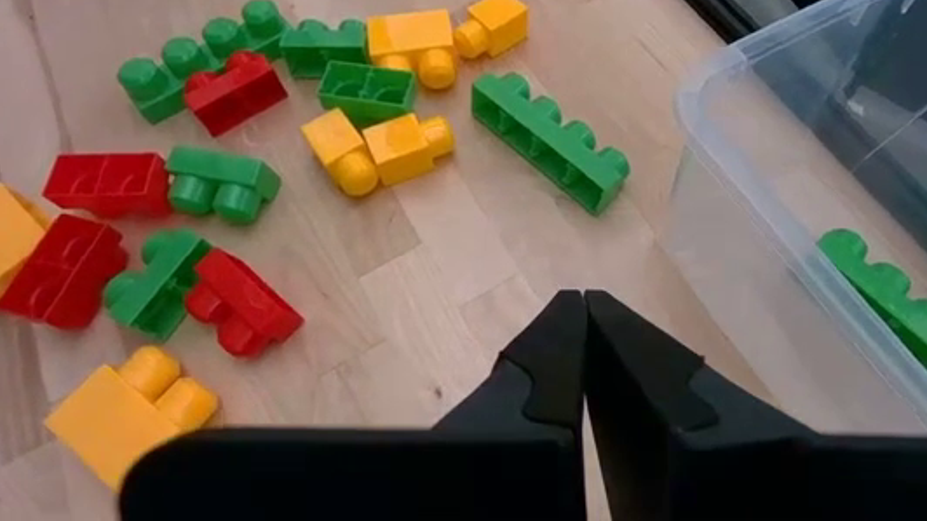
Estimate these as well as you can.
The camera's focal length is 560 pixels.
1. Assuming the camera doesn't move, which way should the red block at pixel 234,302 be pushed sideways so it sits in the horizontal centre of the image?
Right.
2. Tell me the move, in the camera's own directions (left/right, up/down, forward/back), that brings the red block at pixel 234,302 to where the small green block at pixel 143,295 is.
Left by 5.3 cm, then up by 0.4 cm, then back by 0.1 cm.
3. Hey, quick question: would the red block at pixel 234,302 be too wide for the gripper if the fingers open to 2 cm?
Yes.
